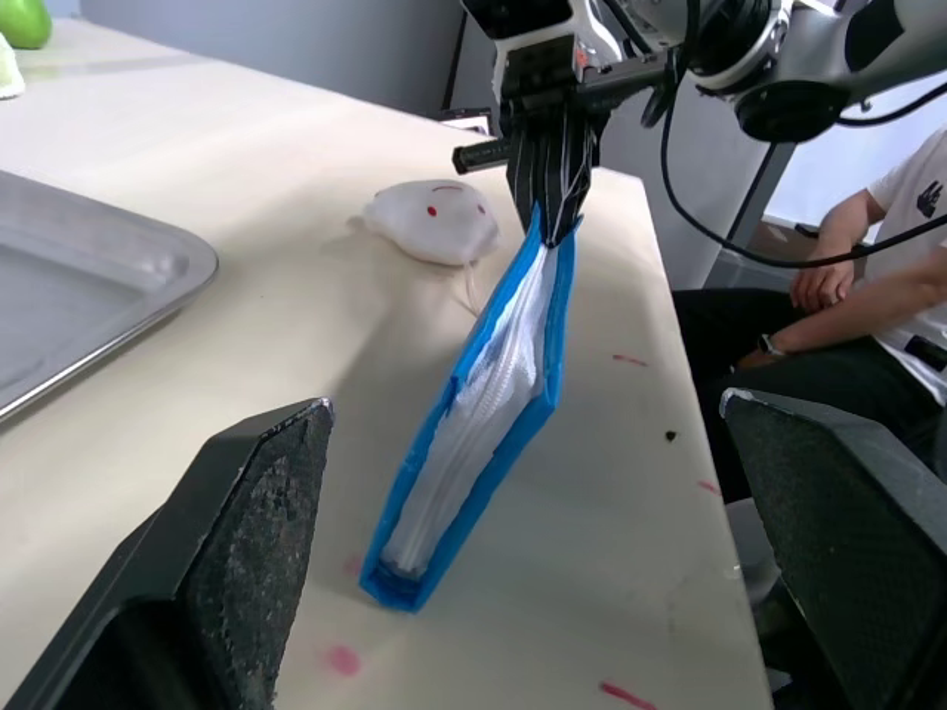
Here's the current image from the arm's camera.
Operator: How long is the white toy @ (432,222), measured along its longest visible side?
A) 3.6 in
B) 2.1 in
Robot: A
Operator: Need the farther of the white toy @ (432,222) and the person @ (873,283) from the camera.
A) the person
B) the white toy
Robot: A
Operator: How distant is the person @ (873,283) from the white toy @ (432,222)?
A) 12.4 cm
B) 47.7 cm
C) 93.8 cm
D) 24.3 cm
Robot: C
